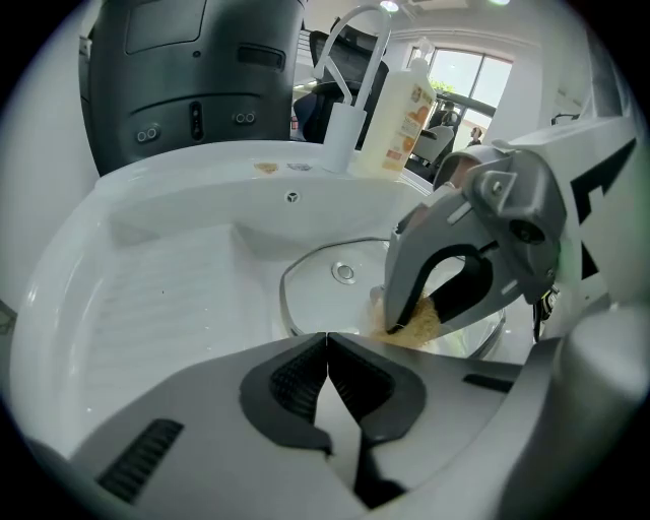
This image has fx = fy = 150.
Depth of the spot at pixel <310, 121> minus depth of the spot at pixel <411, 251>? Write numbers in words.
=> forty-nine centimetres
I'd like to know the distance between the spot at pixel <411, 251> and the spot at pixel <392, 373>. Write numbers in words.
=> seven centimetres
Find out if the spot at pixel <194, 182> is farther than 30 centimetres from the camera
=> no
I want to know how far the spot at pixel <378, 124> is from the spot at pixel <194, 182>. Write numbers in words.
=> thirty-three centimetres
Q: distance between the spot at pixel <310, 121> and the spot at pixel <211, 267>? Write numbers in words.
=> seventy-eight centimetres
